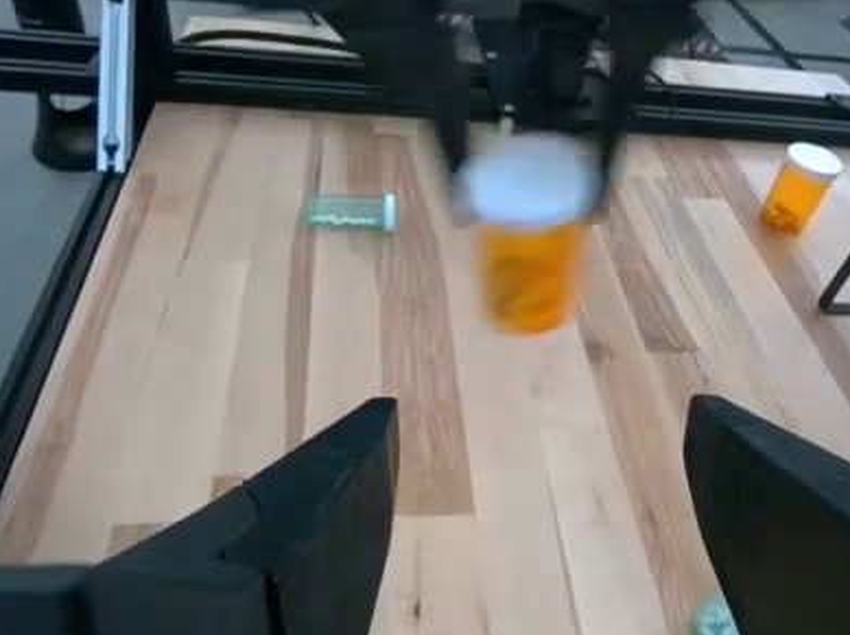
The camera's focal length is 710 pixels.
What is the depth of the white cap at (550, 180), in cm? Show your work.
Real size ≈ 4.8 cm
Edge pixels: (462, 180), (599, 180)
Size in pixels = 599 - 462 = 137 px
Depth = focal length · real size / size in pixels = 710 · 4.8 / 137 = 24.9 cm
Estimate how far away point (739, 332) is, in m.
0.505
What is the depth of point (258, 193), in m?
0.540
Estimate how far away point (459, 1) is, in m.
0.231
